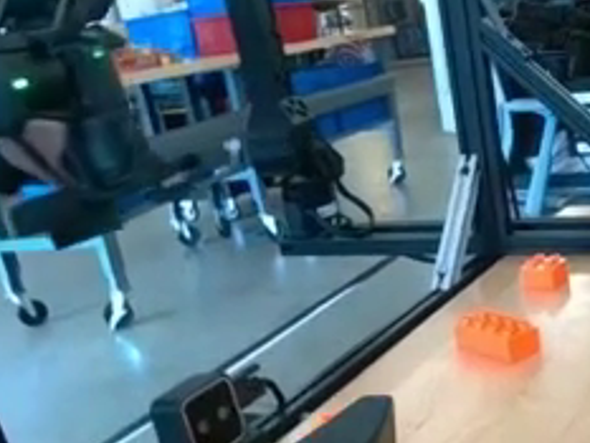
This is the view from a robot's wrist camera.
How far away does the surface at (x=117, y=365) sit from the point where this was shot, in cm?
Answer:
363.8 cm.
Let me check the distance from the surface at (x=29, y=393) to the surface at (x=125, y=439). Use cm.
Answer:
78.2 cm.
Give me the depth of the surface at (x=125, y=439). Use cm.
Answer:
293.8 cm.
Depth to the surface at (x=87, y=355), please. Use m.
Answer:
3.828 m.
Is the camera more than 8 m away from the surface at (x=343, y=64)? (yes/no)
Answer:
No.
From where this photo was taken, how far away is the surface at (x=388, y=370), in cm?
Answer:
62.7 cm.
